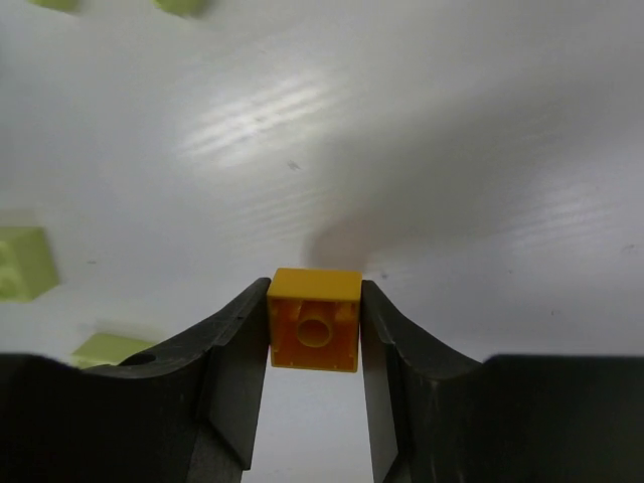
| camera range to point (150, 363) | 7.1 cm |
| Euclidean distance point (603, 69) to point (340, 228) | 11.2 cm |
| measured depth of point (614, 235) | 15.7 cm |
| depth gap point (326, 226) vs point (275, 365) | 3.2 cm |
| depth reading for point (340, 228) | 17.0 cm |
